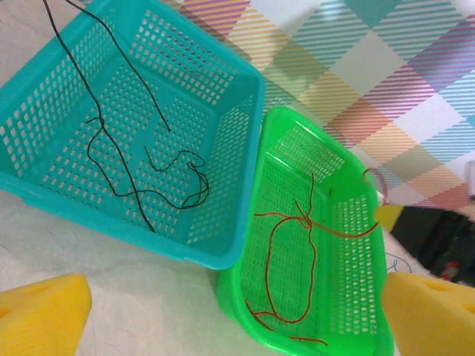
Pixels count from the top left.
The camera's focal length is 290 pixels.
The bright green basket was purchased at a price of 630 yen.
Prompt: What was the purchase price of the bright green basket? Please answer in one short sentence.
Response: The purchase price of the bright green basket was 630 yen.

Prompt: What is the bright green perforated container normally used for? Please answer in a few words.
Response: Holding and organising small items.

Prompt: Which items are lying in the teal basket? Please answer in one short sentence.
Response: Black wires are lying in the teal basket.

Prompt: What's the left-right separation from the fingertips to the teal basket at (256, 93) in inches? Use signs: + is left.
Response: -1.5

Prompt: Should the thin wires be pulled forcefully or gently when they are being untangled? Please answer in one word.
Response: Gently.

